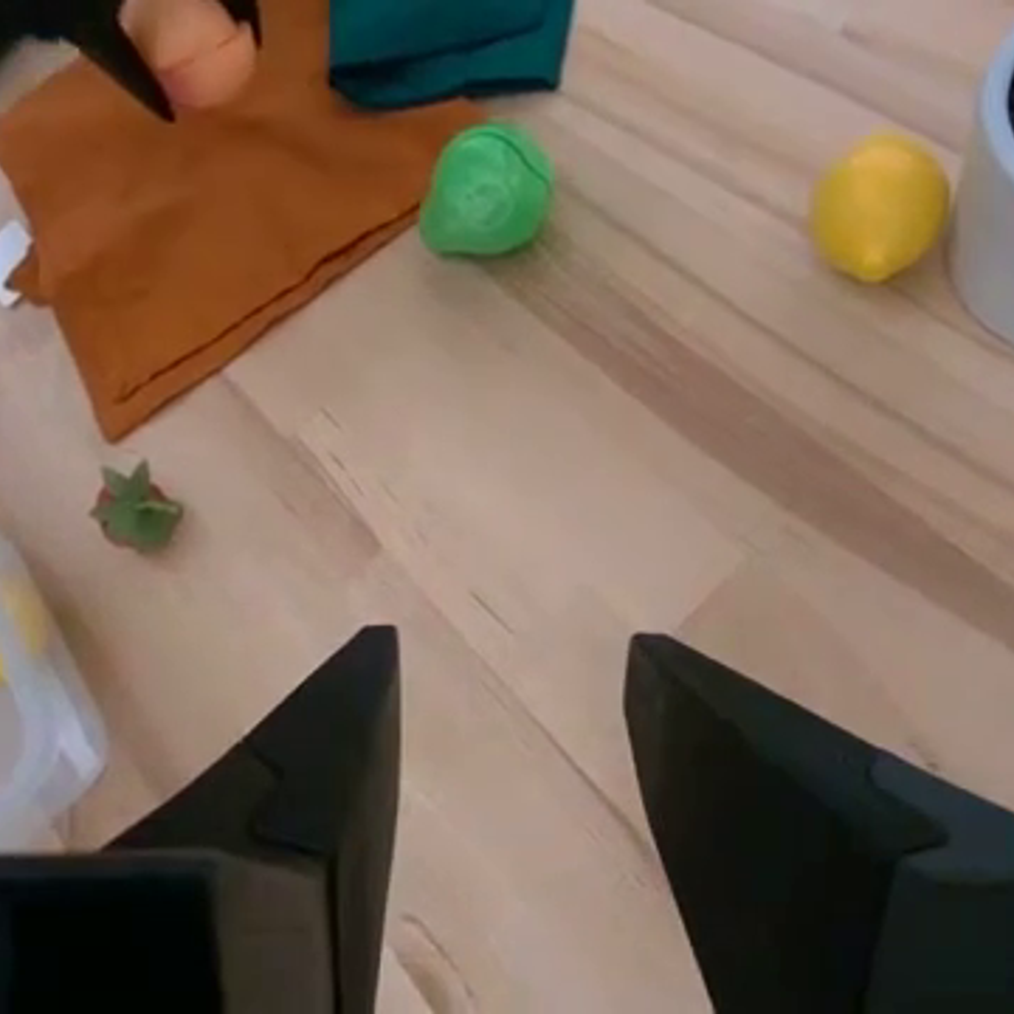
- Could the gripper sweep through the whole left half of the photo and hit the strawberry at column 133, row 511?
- Yes.
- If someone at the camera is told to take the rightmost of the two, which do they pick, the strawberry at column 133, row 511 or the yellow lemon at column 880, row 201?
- The yellow lemon.
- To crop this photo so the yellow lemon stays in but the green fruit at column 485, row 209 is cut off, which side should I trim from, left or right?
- Left.
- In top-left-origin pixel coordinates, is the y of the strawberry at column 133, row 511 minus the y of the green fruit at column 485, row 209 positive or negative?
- Positive.
